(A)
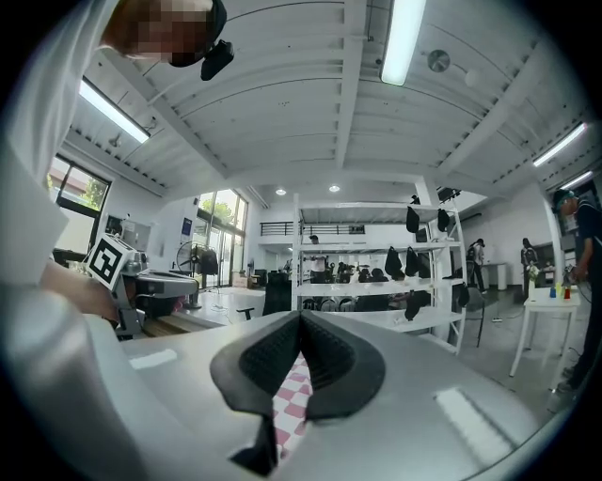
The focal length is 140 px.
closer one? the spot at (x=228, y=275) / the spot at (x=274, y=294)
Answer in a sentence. Comparing the spot at (x=228, y=275) and the spot at (x=274, y=294), the smaller distance from the camera belongs to the spot at (x=274, y=294).
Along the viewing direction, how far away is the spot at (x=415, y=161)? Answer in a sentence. Measured from the camera, the spot at (x=415, y=161) is 1.7 m away.
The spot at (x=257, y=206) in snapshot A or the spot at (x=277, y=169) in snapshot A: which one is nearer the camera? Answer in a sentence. In the depth comparison of the spot at (x=257, y=206) in snapshot A and the spot at (x=277, y=169) in snapshot A, the closer one is the spot at (x=277, y=169) in snapshot A.
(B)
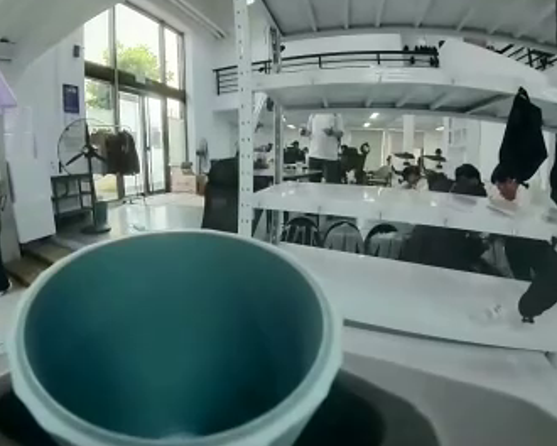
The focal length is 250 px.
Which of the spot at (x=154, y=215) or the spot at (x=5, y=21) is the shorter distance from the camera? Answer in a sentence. Of the spot at (x=154, y=215) and the spot at (x=5, y=21), nearest the camera position is the spot at (x=5, y=21).
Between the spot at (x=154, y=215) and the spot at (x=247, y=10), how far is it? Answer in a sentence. The actual distance between the spot at (x=247, y=10) and the spot at (x=154, y=215) is close to 3.2 m.
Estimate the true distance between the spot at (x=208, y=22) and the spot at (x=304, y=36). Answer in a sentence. The direct distance between the spot at (x=208, y=22) and the spot at (x=304, y=36) works out to 5.3 m.
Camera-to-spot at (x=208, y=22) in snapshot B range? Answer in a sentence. The spot at (x=208, y=22) in snapshot B sits 4.8 m from the camera.
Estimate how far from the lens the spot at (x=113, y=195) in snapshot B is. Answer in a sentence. Along the camera's viewing axis, the spot at (x=113, y=195) in snapshot B is 3.9 m out.
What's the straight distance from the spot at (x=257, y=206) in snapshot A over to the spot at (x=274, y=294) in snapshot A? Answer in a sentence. A straight line from the spot at (x=257, y=206) in snapshot A to the spot at (x=274, y=294) in snapshot A would be 5.8 m long.
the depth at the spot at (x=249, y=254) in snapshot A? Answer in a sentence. From the lens, the spot at (x=249, y=254) in snapshot A is about 6.0 m away.
